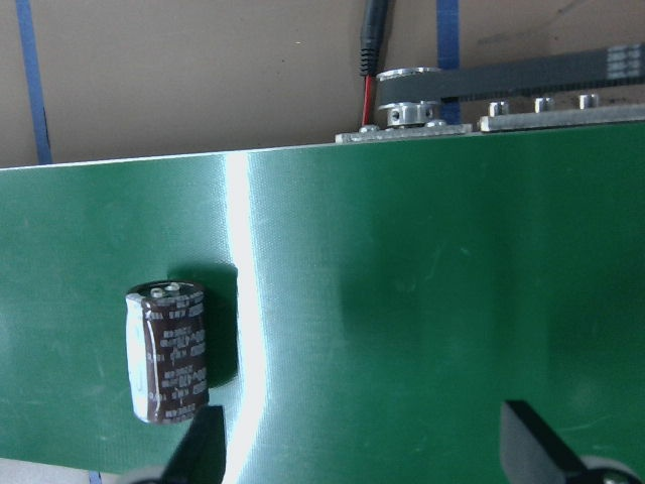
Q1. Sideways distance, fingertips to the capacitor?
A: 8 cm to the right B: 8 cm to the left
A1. B

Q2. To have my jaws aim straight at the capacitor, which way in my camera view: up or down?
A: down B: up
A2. B

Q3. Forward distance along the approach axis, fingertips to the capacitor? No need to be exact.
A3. 3 cm.

